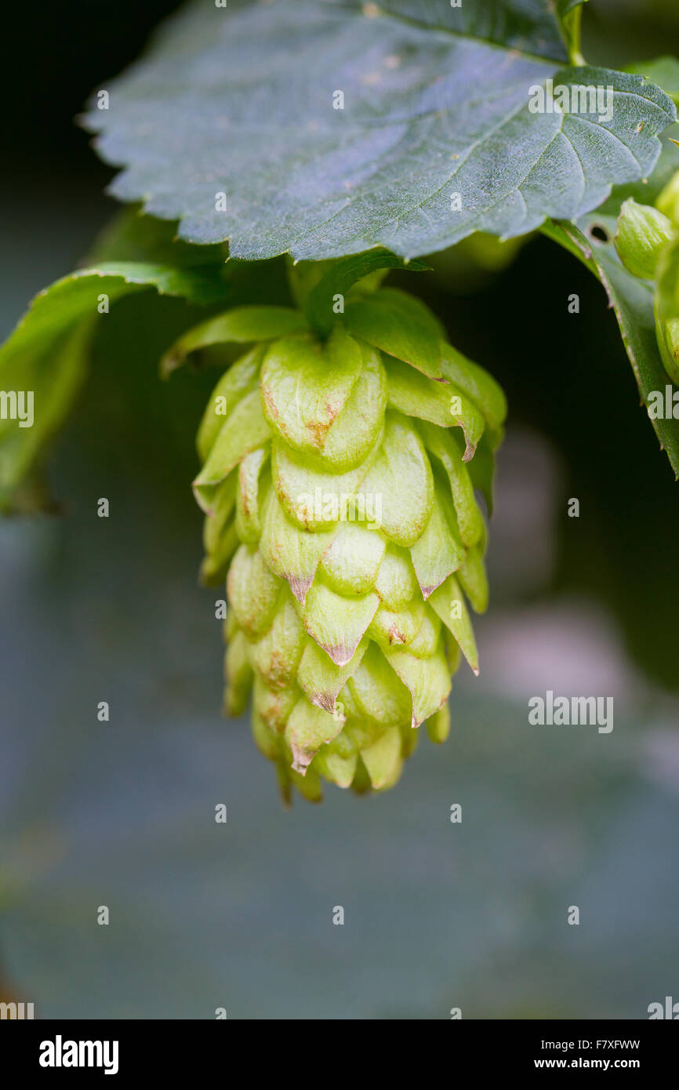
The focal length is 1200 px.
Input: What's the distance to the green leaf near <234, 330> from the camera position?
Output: 123 mm
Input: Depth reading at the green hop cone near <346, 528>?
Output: 112 mm
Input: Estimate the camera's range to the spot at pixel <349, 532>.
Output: 112 mm
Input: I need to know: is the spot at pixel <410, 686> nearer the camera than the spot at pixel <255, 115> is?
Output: yes
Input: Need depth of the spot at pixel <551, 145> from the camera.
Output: 116 mm
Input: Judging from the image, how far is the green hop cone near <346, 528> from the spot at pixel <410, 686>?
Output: 16 mm
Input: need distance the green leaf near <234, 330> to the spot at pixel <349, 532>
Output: 26 mm
